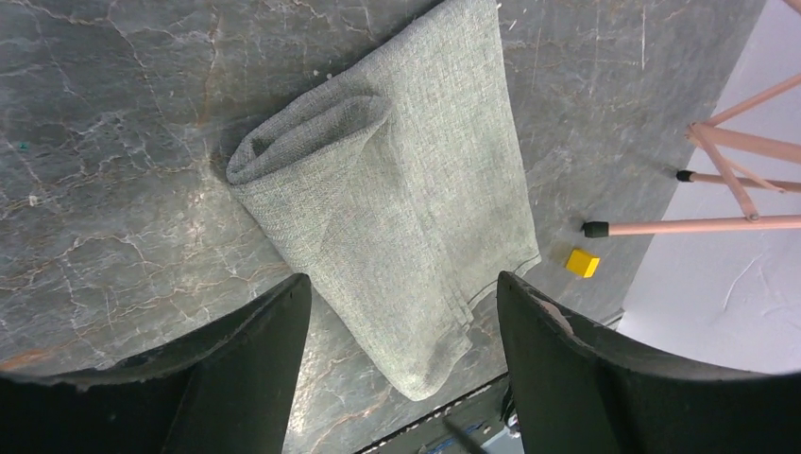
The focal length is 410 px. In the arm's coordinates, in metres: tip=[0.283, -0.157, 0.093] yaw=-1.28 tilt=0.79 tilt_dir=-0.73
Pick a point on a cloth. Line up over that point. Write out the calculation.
Cloth: pixel (376, 179)
Where the gripper would land: (312, 218)
Error right in the image ≈ 0.045 m
Error up in the image ≈ 0.004 m
Image right, in the arm's axes = (cos(yaw), sin(yaw)) = (cos(-1.28), sin(-1.28)) = (0.287, -0.958)
Image up, in the arm's axes = (-sin(yaw), cos(yaw)) = (0.958, 0.287)
Move = error right × image right + error up × image up = 0.045 × (0.287, -0.958) + 0.004 × (0.958, 0.287) = (0.017, -0.042) m
Target = tip + move = (0.283, -0.157) + (0.017, -0.042) = (0.300, -0.199) m
Distance to move = √(0.017² + (-0.042)²) = 0.045 m
Lined up before the move (within 0.02 m)? 0.045 ≥ 0.02, so no
